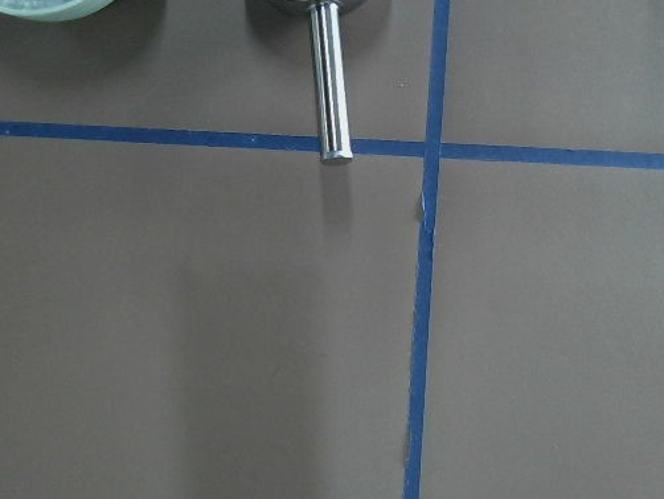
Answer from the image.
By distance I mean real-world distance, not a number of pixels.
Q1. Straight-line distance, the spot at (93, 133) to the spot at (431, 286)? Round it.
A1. 10 inches

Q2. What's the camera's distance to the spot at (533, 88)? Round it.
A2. 15 inches

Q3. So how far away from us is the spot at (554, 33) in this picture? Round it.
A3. 15 inches

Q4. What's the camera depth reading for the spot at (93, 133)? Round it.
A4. 16 inches

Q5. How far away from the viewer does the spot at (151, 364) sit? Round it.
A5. 16 inches

